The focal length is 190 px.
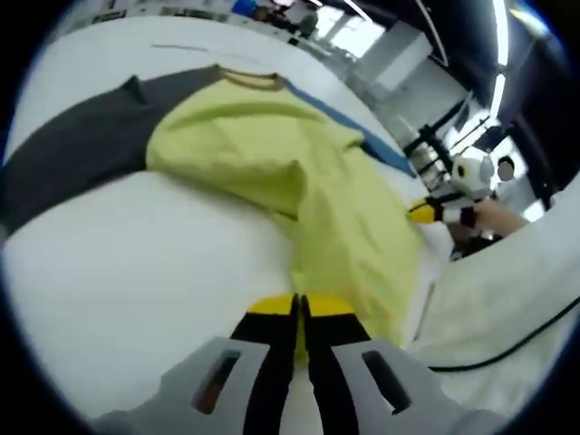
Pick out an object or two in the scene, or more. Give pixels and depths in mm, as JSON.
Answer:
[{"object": "yellow-green shirt", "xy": [272, 168], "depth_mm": 129}, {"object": "white tabletop", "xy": [136, 263], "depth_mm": 75}]

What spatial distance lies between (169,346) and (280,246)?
100 mm

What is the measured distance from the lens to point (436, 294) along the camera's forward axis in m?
0.24

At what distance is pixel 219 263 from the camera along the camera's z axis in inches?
4.14

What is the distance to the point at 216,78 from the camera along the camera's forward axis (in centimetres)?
20.1

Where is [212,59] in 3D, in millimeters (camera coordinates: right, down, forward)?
(-153, -274, 237)

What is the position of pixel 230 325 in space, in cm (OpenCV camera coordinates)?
(-3.8, 6.3, 8.9)

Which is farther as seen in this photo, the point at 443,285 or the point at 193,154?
the point at 443,285

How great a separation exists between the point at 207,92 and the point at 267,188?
15.0cm

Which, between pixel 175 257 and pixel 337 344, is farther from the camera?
pixel 175 257

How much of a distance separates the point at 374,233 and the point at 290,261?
116mm

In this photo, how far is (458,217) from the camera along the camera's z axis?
0.25 meters

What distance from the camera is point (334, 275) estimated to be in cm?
12.5

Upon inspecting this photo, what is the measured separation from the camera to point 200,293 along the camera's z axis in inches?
3.55

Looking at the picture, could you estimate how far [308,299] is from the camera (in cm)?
9.7

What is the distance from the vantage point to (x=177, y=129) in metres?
0.12

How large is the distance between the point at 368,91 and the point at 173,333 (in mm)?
3711

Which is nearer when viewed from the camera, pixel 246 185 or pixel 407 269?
pixel 246 185
